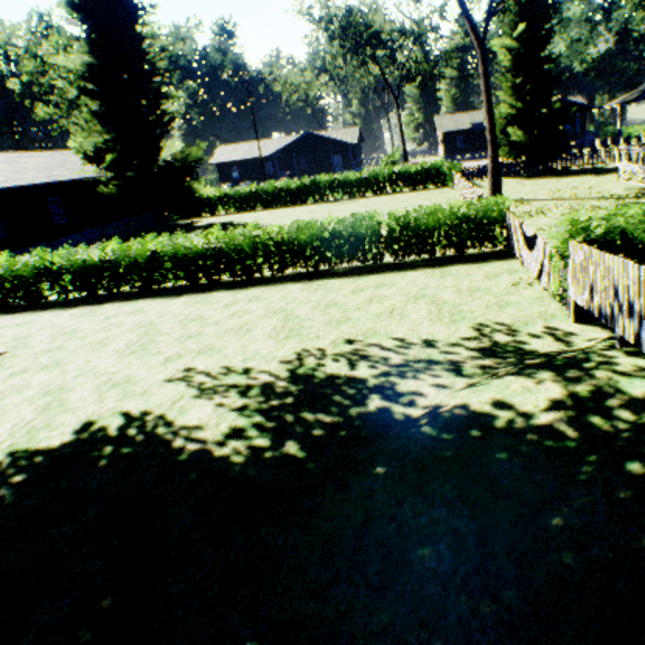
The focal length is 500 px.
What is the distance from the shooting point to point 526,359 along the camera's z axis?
8.61m

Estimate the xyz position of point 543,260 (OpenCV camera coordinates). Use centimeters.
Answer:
(555, -157, 1192)

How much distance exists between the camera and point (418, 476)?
5.81m

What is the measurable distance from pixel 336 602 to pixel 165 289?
16.4 m

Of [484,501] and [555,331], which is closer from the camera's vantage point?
[484,501]

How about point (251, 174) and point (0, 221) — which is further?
point (251, 174)

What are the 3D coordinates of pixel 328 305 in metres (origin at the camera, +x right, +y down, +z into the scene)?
(0.21, -0.50, 14.15)

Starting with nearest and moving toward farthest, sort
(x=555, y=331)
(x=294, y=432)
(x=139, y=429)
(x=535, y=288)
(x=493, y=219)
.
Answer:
(x=294, y=432), (x=139, y=429), (x=555, y=331), (x=535, y=288), (x=493, y=219)

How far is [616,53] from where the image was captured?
7209 cm

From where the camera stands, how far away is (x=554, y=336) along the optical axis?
962cm

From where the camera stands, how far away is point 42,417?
1034cm

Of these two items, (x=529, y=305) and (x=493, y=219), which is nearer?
(x=529, y=305)

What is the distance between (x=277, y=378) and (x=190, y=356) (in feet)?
9.79

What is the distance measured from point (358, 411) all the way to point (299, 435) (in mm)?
1071

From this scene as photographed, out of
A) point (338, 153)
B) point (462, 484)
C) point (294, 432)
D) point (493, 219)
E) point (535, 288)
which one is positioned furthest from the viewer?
point (338, 153)

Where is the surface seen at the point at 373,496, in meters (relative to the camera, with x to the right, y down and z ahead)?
(0.60, 1.96, 5.69)

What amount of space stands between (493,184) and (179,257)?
60.6 ft

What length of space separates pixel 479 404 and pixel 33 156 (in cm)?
3924

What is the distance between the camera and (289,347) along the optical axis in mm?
11602

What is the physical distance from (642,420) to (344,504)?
3713mm

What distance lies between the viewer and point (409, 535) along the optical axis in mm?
4991

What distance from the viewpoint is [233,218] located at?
39.9 m

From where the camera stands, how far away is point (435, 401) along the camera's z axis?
320 inches
